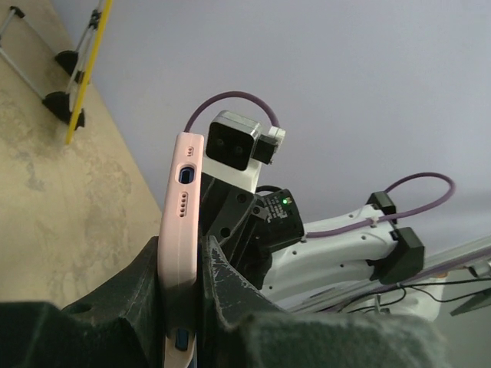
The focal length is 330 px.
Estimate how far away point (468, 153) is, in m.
0.692
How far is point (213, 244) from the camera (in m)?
0.127
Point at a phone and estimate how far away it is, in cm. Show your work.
Location: (178, 229)
Edge pixels: (158, 249), (197, 250)
Size in pixels = √((197 - 158)² + (250 - 249)²) = 39 px
Actual size ≈ 1.2 cm
Distance = focal length × actual size / size in pixels = 330 × 1.2 / 39 = 10.2 cm
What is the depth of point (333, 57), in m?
0.686
